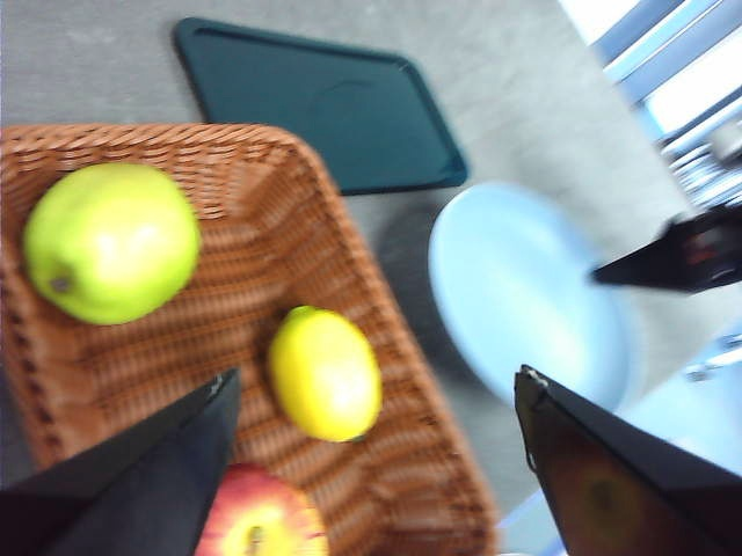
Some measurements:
The side offset from the fingertips to the lemon at [326, 372] works out to 0.03 meters left.
